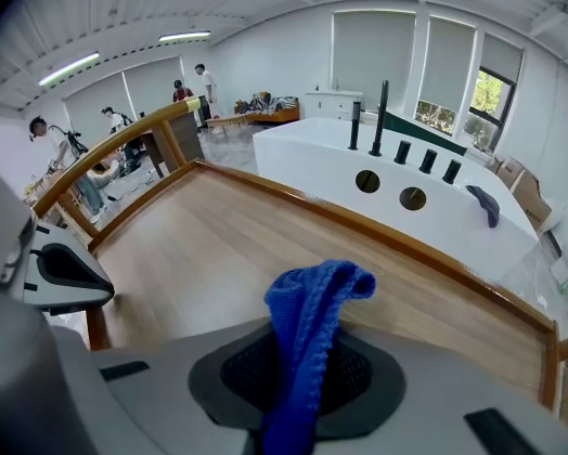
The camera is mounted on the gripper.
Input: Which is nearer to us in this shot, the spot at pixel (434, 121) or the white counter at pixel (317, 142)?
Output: the white counter at pixel (317, 142)
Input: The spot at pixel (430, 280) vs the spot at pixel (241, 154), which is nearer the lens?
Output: the spot at pixel (430, 280)
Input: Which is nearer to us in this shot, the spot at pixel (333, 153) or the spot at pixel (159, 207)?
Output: the spot at pixel (159, 207)
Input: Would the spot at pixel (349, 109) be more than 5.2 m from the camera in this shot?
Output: nope
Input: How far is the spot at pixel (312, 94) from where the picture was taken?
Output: 2.70 m
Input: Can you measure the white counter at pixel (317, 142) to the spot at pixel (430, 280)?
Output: 0.75 m
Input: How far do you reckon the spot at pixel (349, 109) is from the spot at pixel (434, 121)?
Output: 1.67 m
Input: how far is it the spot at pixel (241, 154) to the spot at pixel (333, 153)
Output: 2.05 m
